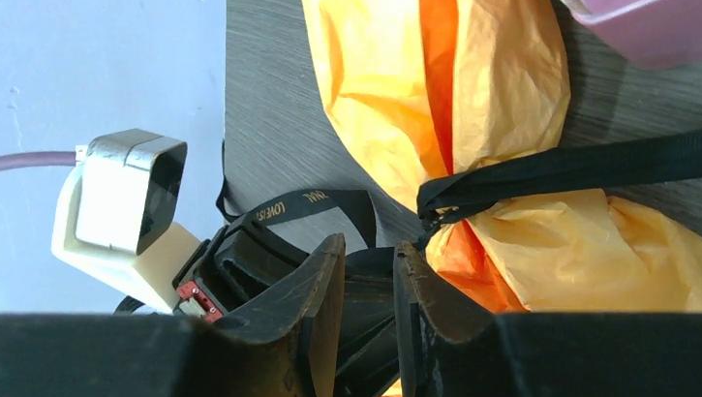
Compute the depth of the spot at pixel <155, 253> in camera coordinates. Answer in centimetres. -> It's roughly 17.6 cm from the lens.
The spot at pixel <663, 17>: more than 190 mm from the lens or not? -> Nope
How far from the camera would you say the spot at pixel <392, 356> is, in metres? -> About 0.204 m from the camera.
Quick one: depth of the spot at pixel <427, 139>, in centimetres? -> Depth: 16.4 cm.
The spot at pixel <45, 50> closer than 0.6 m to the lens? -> Yep
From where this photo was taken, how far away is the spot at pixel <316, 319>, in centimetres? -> The camera is 8.3 cm from the spot at pixel <316, 319>.
